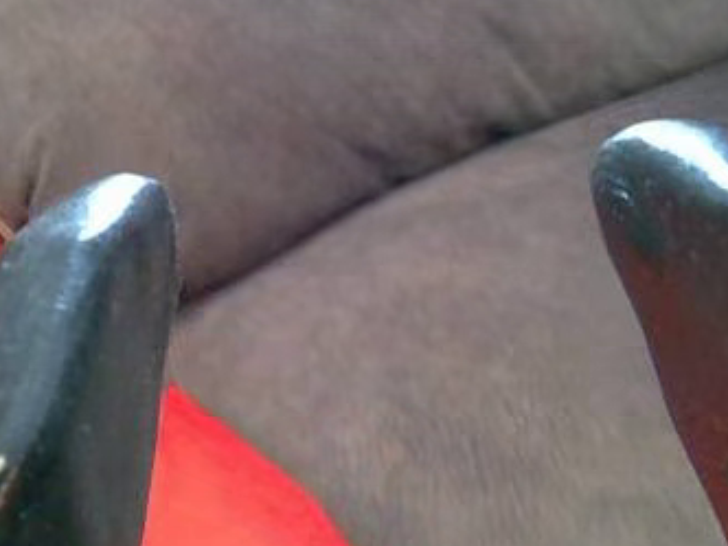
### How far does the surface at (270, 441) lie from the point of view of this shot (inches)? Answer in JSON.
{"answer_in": 13.0}

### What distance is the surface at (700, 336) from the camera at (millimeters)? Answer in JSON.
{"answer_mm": 85}

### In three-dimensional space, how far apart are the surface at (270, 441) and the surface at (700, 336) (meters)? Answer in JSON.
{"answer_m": 0.261}

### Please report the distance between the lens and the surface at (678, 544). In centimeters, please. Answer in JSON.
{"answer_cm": 26.3}

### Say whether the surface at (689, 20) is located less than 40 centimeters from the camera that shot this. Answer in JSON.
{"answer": false}

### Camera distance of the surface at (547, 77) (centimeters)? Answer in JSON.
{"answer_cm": 46.2}

